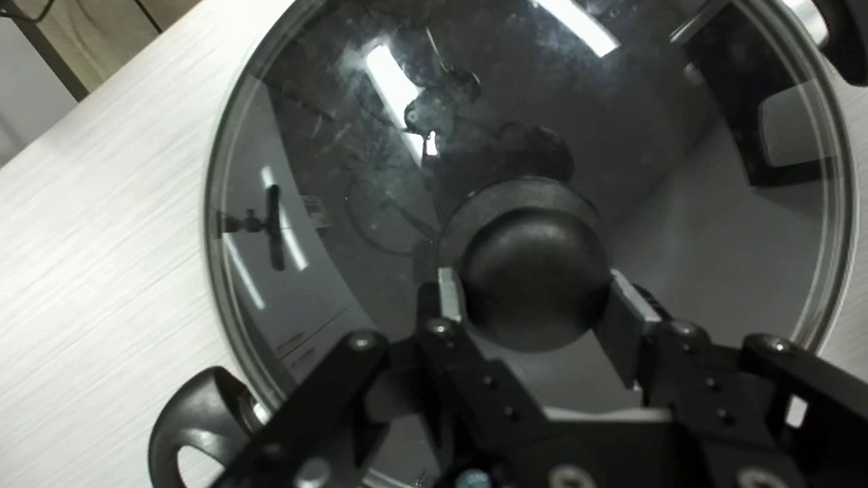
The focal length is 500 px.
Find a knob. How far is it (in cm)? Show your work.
Location: (536, 264)
Opposite edges: (493, 185), (566, 345)
Apparent size = sqrt((566 - 493)^2 + (345 - 185)^2) = 176 px
Physical size: about 5.9 cm
Depth = focal length * physical size / apparent size = 500 * 5.9 / 176 = 16.8 cm
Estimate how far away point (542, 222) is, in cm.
15.8
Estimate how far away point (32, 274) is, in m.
0.316
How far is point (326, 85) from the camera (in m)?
0.208
